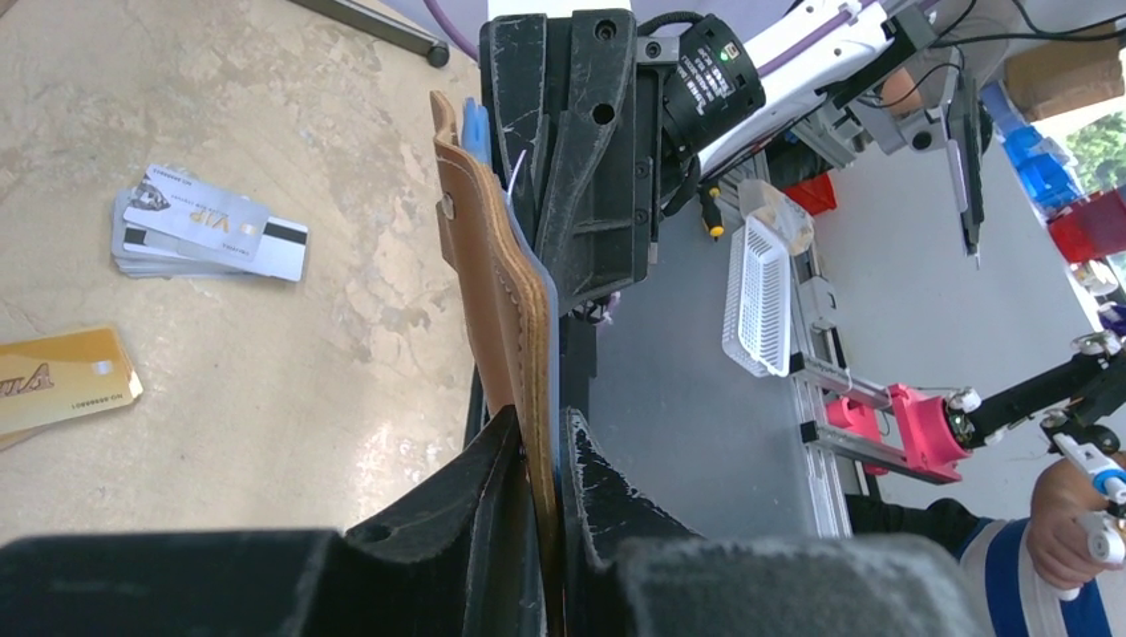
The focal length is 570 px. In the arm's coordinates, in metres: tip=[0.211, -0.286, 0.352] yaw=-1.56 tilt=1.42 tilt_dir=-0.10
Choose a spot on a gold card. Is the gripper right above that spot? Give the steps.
Gold card: pixel (68, 377)
Where the gripper would land: (273, 570)
Error right in the image ≈ -0.146 m
Error up in the image ≈ 0.098 m
Image right, in the arm's axes = (cos(yaw), sin(yaw)) = (cos(-1.56), sin(-1.56)) = (0.011, -1.000)
Image up, in the arm's axes = (-sin(yaw), cos(yaw)) = (1.000, 0.011)
Move = error right × image right + error up × image up = -0.146 × (0.011, -1.000) + 0.098 × (1.000, 0.011) = (0.096, 0.147) m
New position = tip + move = (0.211, -0.286) + (0.096, 0.147) = (0.307, -0.139) m
Length of the move = √(0.096² + 0.147²) = 0.176 m
Lined up (within 0.02 m)? 0.176 ≥ 0.02, so no
